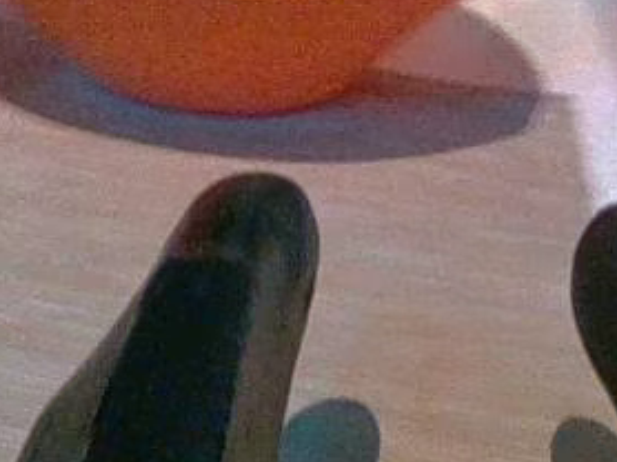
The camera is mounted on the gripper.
closest between pixel [496, 43] and pixel [407, 260]: pixel [407, 260]
pixel [562, 118] vs pixel [571, 440] closest: pixel [571, 440]
nearer item, pixel [76, 3] vs pixel [1, 63]: pixel [76, 3]
pixel [431, 5] distance to camera: 20.9 cm
pixel [1, 63]–pixel [431, 5] distance: 13.3 cm
